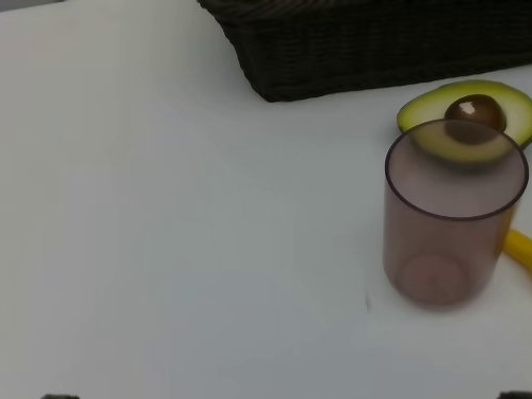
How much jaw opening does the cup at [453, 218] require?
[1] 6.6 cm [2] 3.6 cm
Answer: 1
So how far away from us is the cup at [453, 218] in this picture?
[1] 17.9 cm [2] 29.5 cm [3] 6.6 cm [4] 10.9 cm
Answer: 2
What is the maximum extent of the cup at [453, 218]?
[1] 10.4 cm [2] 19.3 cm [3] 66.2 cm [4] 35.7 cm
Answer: 1
